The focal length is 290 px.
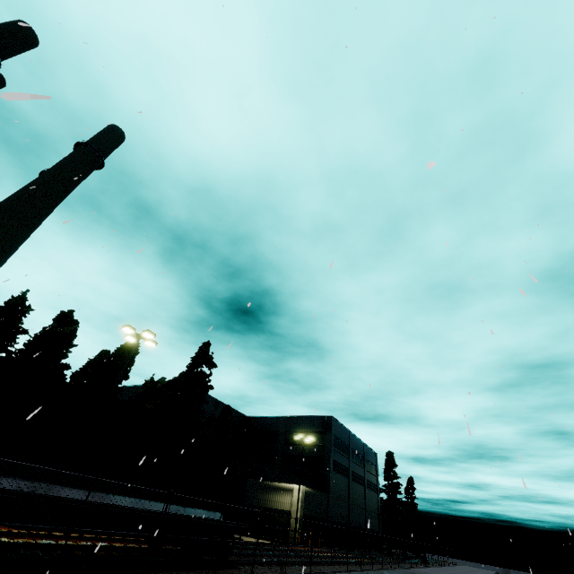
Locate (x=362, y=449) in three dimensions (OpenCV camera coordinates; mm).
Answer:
(14045, 30167, 53188)

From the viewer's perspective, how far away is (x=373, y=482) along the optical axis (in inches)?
2148

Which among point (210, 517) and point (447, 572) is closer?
point (210, 517)

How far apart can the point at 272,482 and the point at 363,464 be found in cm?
2502

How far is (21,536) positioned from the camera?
10.1m

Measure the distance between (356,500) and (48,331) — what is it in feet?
161

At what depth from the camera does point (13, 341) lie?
32750mm

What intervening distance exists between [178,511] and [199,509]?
3.72 feet

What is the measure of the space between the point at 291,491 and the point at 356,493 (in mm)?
19784

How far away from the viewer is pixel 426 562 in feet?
125

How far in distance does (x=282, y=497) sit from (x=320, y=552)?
8195 millimetres

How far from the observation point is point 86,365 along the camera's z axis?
39.9 metres

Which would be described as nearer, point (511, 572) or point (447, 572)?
point (447, 572)

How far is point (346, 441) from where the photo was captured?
155 ft

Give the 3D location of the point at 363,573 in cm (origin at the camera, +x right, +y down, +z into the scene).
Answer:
(473, 1766, 1769)

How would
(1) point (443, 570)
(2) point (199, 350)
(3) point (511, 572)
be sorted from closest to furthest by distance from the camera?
(2) point (199, 350)
(1) point (443, 570)
(3) point (511, 572)

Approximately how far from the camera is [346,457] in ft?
151

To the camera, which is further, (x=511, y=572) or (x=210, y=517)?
(x=511, y=572)

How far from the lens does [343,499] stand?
41.8m

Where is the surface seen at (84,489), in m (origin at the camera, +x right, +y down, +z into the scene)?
(-5.84, 5.84, 8.28)

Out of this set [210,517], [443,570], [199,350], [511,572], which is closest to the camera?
[210,517]

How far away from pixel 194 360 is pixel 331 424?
85.9ft

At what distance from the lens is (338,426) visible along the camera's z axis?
1801 inches
